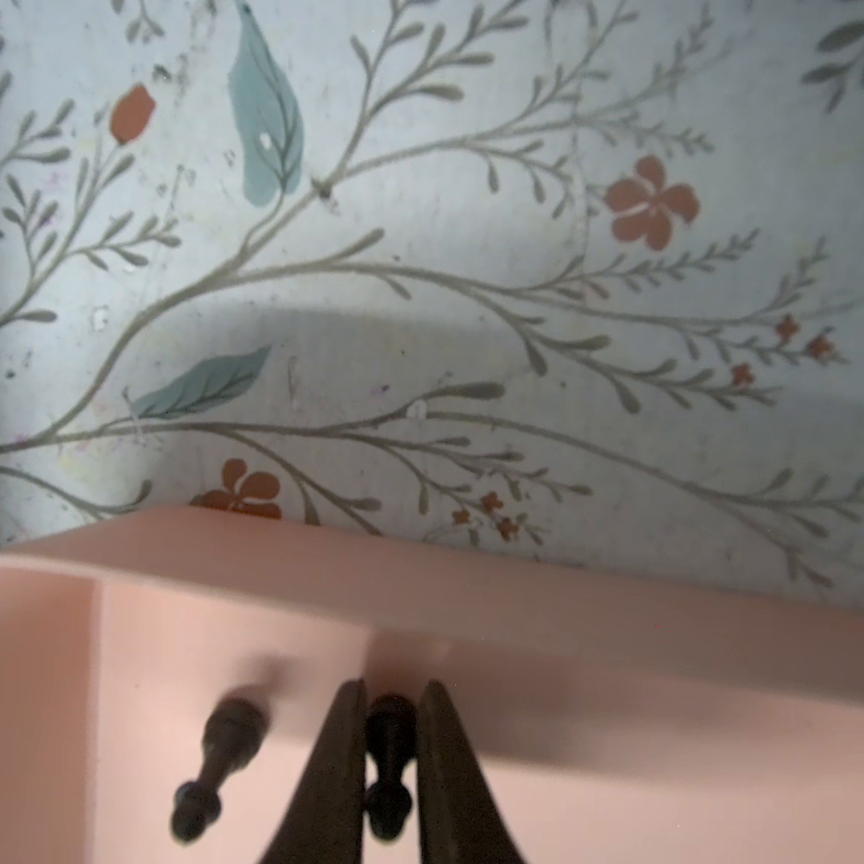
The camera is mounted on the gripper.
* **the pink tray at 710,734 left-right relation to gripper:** right
